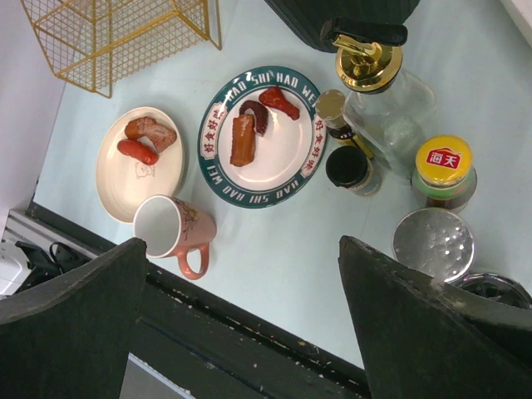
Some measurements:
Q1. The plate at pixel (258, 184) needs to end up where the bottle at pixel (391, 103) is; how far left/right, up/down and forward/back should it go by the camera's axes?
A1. Right by 7.1 cm / up by 3.9 cm / back by 27.9 cm.

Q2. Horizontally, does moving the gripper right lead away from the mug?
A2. Yes.

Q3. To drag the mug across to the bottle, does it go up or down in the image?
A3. Up.

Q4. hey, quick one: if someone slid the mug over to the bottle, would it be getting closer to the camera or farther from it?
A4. Closer.

